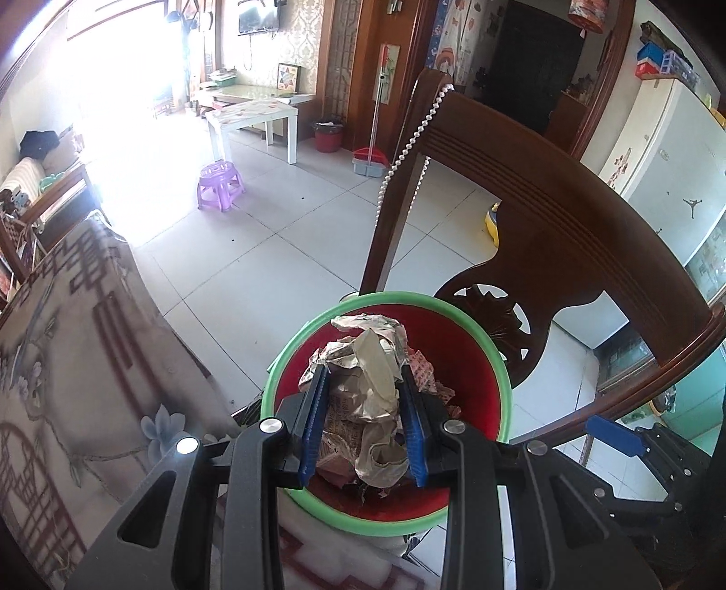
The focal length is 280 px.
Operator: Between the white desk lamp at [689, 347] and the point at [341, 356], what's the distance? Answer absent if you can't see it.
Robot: absent
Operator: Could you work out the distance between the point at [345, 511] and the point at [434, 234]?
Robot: 1.547 m
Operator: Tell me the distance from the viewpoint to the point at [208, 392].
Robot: 0.227 m
